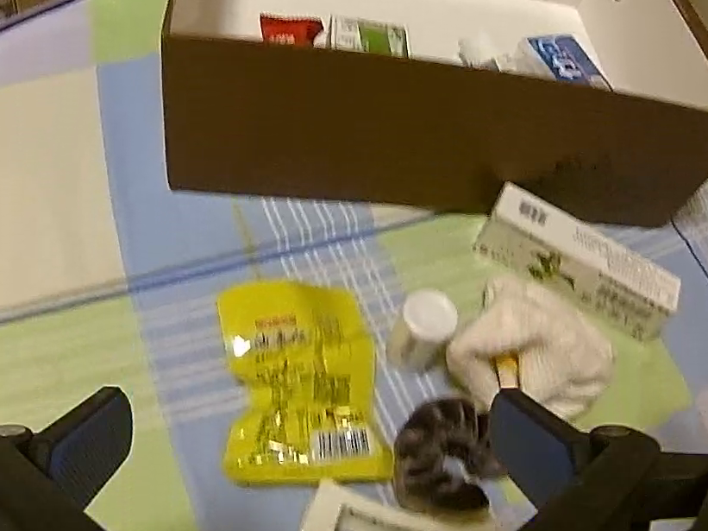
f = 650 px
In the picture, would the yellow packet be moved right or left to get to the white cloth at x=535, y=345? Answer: right
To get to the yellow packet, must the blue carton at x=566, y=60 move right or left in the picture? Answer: left
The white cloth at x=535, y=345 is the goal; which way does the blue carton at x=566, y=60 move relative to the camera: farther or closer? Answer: closer
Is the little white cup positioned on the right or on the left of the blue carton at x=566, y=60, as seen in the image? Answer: left
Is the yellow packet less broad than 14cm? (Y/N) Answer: Y
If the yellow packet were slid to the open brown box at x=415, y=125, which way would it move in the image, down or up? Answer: up
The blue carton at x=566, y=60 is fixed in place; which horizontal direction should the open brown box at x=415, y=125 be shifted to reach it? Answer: right
